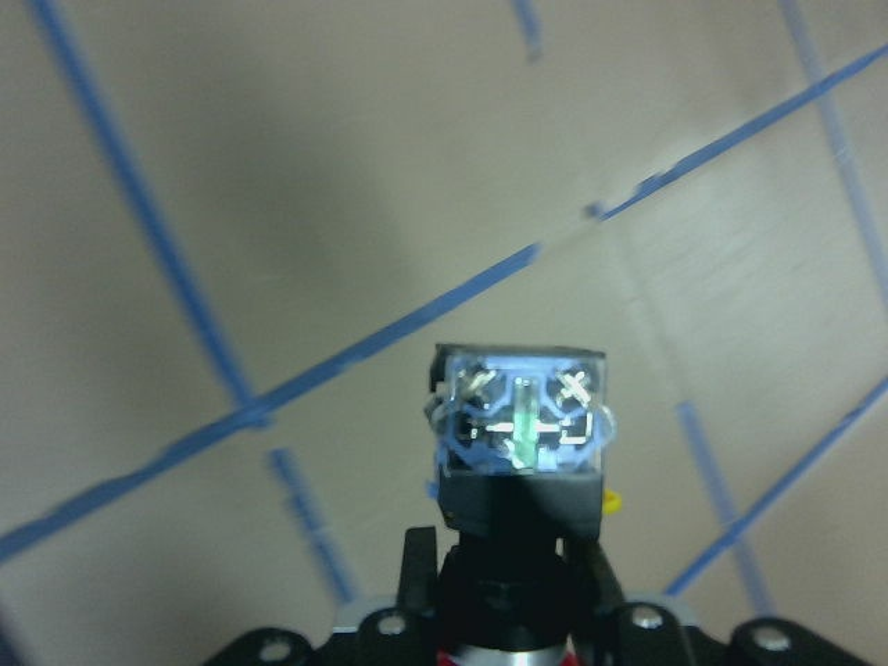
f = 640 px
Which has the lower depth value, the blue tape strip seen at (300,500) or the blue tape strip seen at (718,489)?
blue tape strip seen at (300,500)
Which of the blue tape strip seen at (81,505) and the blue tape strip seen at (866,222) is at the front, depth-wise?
blue tape strip seen at (81,505)
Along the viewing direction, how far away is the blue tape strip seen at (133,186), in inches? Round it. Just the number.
11
